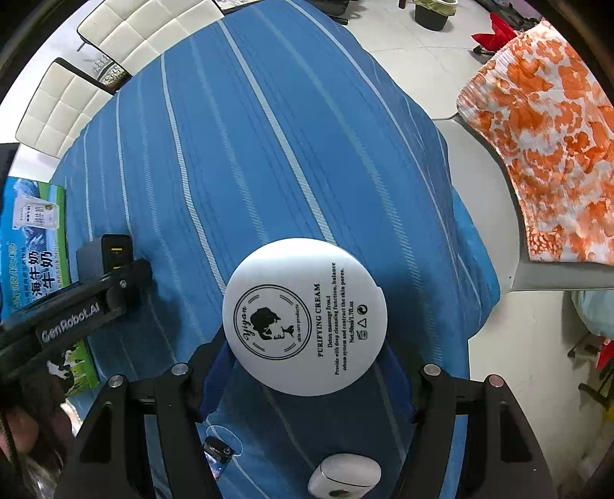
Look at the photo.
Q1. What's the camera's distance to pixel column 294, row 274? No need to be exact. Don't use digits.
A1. Nine centimetres

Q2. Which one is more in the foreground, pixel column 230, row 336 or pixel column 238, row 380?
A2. Pixel column 230, row 336

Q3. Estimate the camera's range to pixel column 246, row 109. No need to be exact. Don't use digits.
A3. Twelve centimetres

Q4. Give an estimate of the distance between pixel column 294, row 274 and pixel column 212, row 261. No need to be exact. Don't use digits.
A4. Seven centimetres

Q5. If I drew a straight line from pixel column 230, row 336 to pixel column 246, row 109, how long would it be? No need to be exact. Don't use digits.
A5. Thirteen centimetres

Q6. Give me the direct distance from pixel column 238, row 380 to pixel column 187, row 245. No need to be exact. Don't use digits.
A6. Nine centimetres

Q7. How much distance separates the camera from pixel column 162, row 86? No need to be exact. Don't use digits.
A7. Fourteen centimetres

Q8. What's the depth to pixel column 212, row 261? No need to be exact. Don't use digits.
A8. Thirteen centimetres

